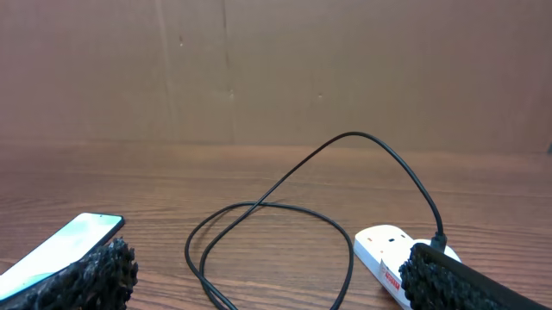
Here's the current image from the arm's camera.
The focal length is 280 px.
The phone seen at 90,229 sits 0.381 meters from the gripper's fingertips.
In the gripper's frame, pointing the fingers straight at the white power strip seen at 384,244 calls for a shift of 0.125 meters to the right and 0.154 meters down.
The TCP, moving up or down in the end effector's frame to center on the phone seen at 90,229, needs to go 0.179 meters down.
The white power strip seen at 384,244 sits 0.264 meters from the gripper's fingertips.
